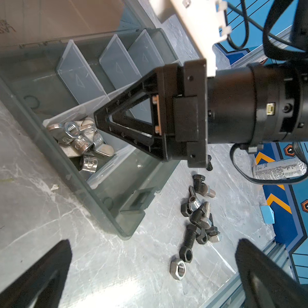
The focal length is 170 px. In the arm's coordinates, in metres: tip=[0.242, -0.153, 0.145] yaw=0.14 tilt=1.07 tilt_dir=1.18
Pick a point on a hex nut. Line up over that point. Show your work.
Hex nut: pixel (178, 270)
Spot straight below the gripper: (68, 240)
Error right in the image ≈ 0.171 m
Error up in the image ≈ -0.046 m
Image right, in the arm's axes = (cos(yaw), sin(yaw)) = (cos(0.14), sin(0.14)) = (0.990, 0.140)
Image up, in the arm's axes = (-sin(yaw), cos(yaw)) = (-0.140, 0.990)
Move = error right · image right + error up · image up = 0.171 · (0.990, 0.140) + (-0.046) · (-0.140, 0.990) = (0.176, -0.022) m
New position = tip + move = (0.242, -0.153) + (0.176, -0.022) = (0.418, -0.175) m
Length of the move = √(0.176² + (-0.022)²) = 0.177 m
Lined up before the move (within 0.02 m)? 0.177 ≥ 0.02, so no
